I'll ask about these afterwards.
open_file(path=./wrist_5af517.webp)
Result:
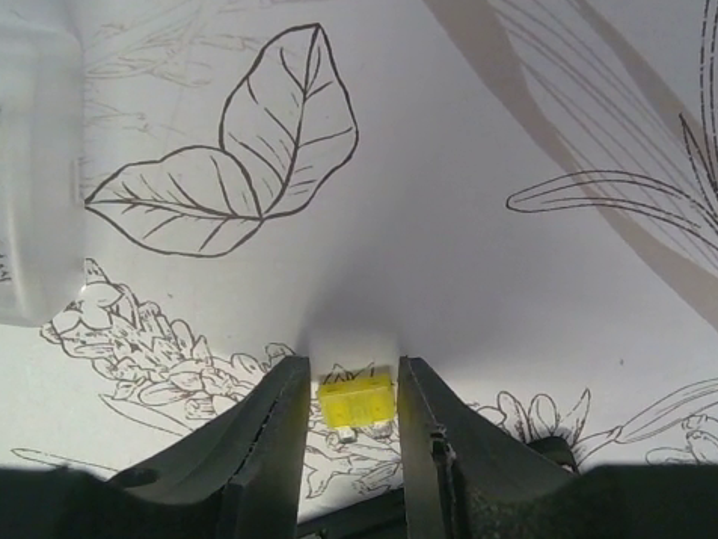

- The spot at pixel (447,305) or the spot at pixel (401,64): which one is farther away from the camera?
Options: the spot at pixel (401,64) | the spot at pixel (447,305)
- the spot at pixel (447,305)
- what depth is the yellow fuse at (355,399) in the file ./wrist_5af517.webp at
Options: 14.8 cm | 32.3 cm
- 14.8 cm
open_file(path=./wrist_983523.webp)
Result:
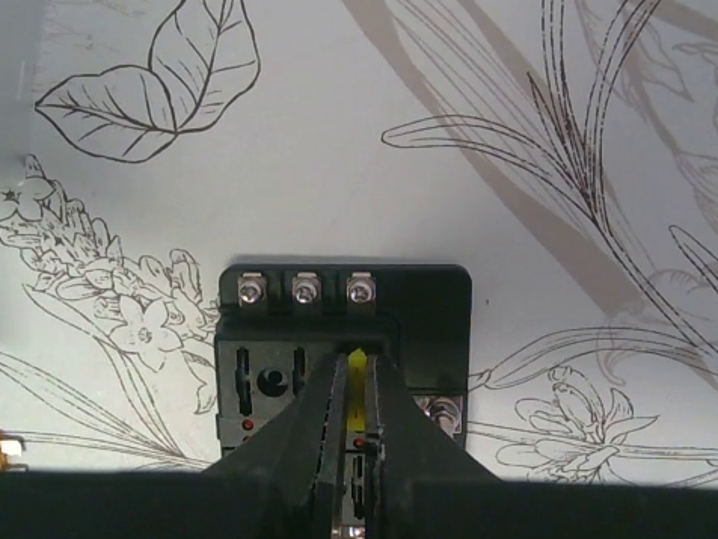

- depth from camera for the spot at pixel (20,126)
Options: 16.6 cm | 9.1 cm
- 16.6 cm
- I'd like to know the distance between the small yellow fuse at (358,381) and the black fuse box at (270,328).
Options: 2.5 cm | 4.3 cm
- 4.3 cm
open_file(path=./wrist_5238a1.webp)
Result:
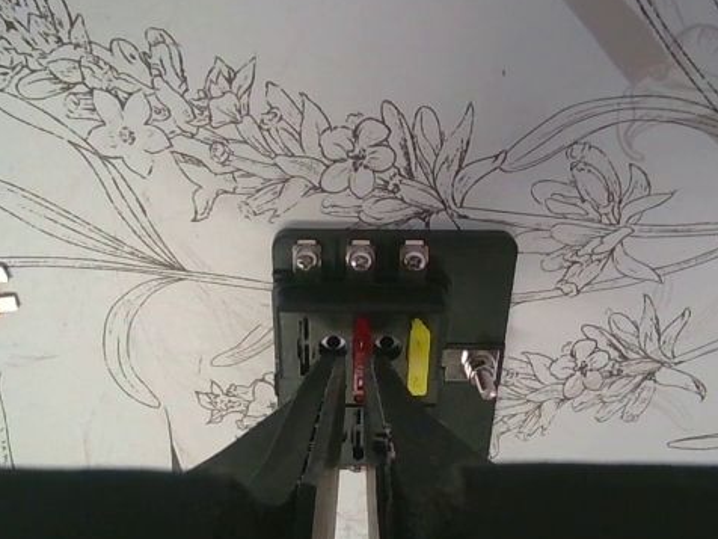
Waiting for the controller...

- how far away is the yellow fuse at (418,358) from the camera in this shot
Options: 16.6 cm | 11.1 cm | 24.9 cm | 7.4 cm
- 16.6 cm
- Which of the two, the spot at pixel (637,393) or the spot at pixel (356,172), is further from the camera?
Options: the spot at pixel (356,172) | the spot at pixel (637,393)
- the spot at pixel (637,393)
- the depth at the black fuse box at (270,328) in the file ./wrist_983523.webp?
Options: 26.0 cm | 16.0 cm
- 16.0 cm
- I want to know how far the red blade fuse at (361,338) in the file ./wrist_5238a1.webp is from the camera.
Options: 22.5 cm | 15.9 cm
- 15.9 cm
